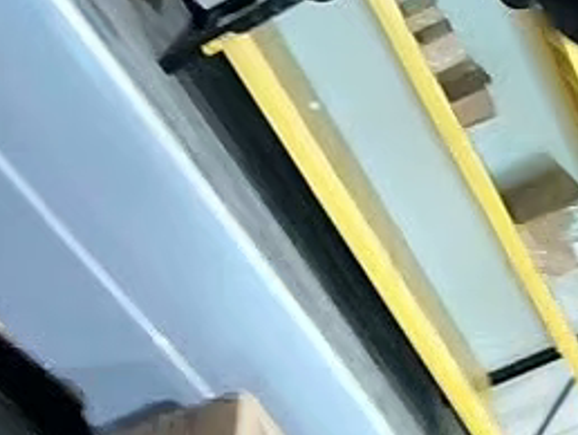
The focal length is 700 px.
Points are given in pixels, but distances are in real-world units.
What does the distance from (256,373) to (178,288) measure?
0.232 ft

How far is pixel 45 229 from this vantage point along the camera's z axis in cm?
35.4

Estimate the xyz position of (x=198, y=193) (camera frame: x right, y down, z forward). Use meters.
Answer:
(-0.045, -0.012, 0.357)

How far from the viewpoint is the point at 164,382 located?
40.0cm

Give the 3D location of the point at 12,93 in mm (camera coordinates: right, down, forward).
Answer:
(-123, -56, 322)

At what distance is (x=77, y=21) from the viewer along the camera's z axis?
313 mm

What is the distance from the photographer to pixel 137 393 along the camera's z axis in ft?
1.312

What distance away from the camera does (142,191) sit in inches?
13.89

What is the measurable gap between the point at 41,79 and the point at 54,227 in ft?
0.244

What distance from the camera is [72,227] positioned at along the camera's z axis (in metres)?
0.355

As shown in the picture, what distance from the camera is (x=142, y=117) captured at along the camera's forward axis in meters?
0.338

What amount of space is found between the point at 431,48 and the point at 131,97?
1171mm

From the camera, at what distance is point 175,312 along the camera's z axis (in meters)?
0.384

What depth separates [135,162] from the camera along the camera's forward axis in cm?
34.5

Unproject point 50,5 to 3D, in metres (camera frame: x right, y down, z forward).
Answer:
(-0.102, -0.092, 0.306)
